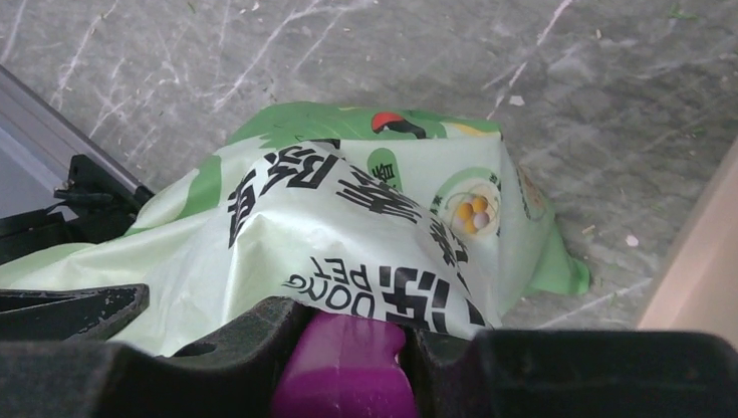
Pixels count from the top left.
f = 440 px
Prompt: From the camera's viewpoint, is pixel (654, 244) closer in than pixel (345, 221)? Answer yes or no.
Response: No

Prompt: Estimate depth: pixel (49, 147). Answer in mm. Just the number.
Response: 479

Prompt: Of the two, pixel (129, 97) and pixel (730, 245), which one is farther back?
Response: pixel (129, 97)

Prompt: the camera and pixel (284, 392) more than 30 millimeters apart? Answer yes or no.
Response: Yes

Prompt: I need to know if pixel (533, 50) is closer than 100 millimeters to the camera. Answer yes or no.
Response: No

